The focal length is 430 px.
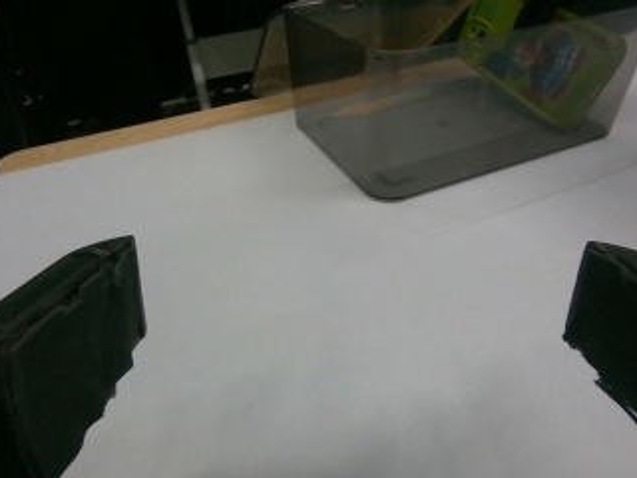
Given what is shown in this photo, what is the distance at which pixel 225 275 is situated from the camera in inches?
9.82

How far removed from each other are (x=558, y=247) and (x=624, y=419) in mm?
106

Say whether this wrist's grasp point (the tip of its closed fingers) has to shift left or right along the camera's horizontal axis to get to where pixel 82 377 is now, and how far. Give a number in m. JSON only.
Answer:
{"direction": "left", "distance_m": 0.044}

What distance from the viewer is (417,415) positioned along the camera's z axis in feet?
0.583

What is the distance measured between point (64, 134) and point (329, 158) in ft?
5.833

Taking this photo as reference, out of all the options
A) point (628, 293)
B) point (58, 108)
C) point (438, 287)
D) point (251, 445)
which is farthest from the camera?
point (58, 108)

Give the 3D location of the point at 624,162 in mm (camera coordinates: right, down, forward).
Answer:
(227, -57, 321)

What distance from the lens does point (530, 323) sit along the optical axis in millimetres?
211

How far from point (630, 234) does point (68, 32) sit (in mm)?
1801

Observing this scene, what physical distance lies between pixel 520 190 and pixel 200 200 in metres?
0.226

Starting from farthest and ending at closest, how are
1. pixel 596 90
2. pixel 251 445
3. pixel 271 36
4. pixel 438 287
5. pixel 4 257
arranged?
pixel 271 36
pixel 596 90
pixel 4 257
pixel 438 287
pixel 251 445

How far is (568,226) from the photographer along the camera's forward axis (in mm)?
268

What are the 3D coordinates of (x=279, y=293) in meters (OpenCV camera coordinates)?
(-0.021, 0.030, 0.236)

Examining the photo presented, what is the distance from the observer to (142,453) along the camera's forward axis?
0.562ft

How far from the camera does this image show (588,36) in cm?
28.0

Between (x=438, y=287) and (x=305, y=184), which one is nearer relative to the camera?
(x=438, y=287)

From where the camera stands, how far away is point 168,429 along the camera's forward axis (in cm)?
17.9

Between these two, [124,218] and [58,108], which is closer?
[124,218]

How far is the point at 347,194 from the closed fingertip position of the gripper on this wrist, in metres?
0.198

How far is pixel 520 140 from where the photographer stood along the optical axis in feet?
1.019

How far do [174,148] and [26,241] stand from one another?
5.59 inches

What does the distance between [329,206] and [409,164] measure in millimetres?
60

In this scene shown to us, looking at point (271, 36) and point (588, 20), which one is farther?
point (271, 36)

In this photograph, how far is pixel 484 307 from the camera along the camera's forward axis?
220 millimetres

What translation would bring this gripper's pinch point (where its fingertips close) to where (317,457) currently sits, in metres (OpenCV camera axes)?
(-0.009, 0.077, 0.053)

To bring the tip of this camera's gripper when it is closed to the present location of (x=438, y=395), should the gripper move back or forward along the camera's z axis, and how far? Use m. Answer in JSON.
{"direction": "forward", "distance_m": 0.071}

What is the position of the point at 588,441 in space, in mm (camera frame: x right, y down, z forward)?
(104, 78, 166)
